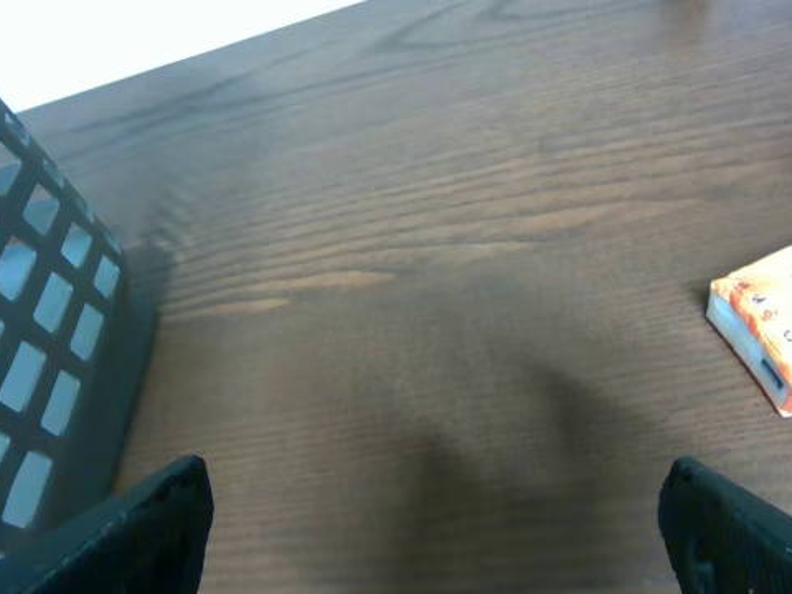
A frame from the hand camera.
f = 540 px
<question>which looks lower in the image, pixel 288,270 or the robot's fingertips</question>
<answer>The robot's fingertips are lower in the image.</answer>
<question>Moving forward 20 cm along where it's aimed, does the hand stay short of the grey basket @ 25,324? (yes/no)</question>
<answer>No.</answer>
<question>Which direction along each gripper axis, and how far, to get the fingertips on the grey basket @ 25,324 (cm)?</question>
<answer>It's 16.0 cm left, 2.9 cm down and 11.3 cm forward.</answer>
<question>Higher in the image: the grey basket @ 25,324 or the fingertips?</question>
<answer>In the image, the grey basket @ 25,324 appears higher than the fingertips.</answer>
